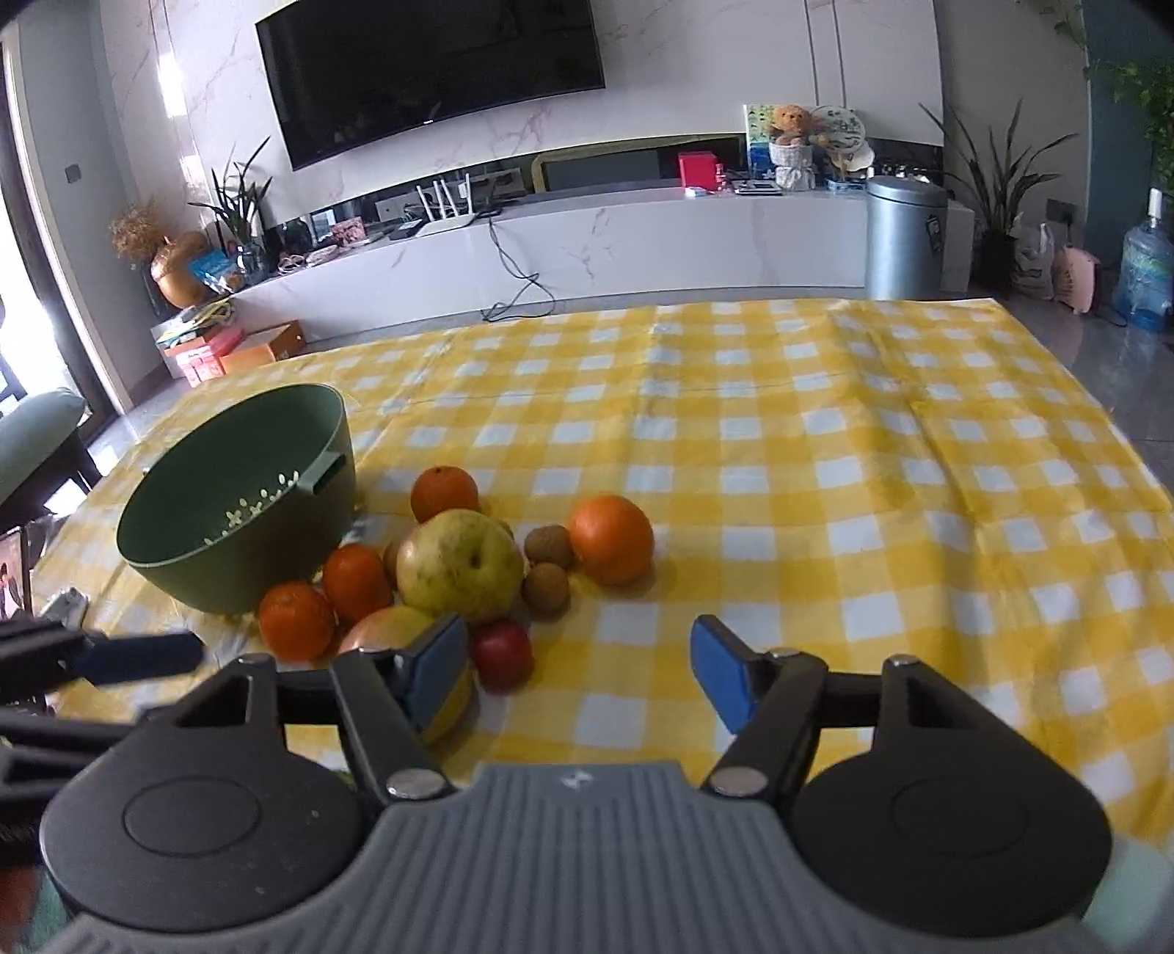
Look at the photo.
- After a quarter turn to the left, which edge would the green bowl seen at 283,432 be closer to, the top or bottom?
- bottom
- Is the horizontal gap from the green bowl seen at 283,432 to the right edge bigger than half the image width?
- yes
